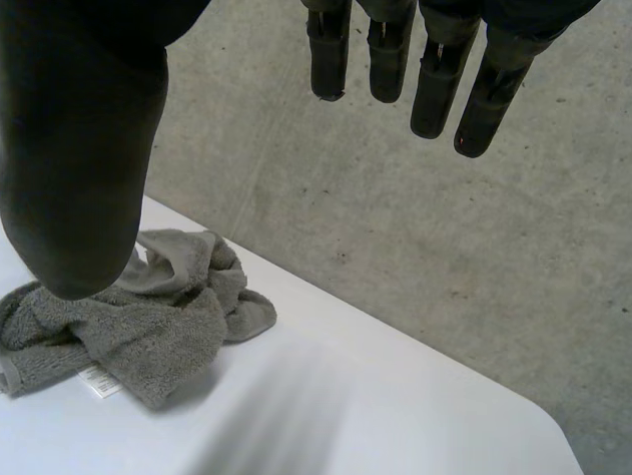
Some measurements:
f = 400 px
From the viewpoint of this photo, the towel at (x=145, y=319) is 327 mm away.
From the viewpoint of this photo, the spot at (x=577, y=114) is 574 mm away.
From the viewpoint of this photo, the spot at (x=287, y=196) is 719 mm away.
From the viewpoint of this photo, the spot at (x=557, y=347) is 654 mm away.
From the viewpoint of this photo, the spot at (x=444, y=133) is 627 mm away.
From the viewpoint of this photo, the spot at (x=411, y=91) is 624 mm away.
